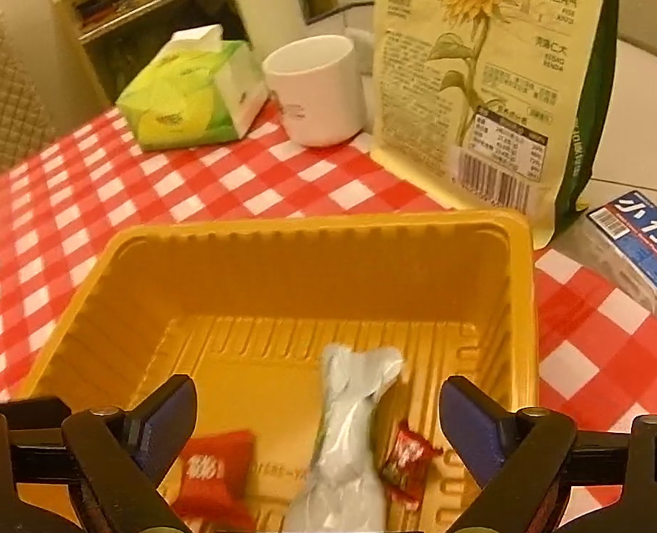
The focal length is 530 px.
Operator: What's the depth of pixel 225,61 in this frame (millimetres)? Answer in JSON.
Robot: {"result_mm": 523}
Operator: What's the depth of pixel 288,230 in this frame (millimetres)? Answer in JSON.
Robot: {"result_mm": 323}
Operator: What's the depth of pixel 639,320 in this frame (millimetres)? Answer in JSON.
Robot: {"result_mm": 280}
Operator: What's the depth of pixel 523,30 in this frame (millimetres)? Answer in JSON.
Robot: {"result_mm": 298}
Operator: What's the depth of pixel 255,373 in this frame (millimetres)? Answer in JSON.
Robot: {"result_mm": 337}
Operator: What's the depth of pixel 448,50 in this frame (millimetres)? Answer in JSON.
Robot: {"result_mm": 354}
